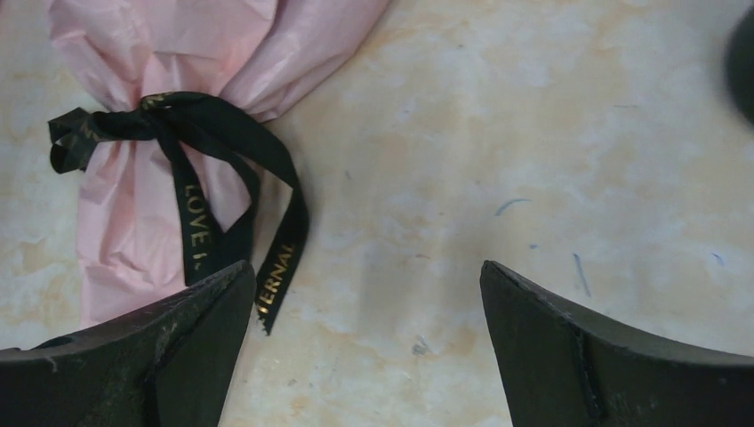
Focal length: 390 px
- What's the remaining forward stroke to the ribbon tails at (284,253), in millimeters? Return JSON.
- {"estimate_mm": 68}
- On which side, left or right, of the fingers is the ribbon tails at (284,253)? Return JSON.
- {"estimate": "left"}
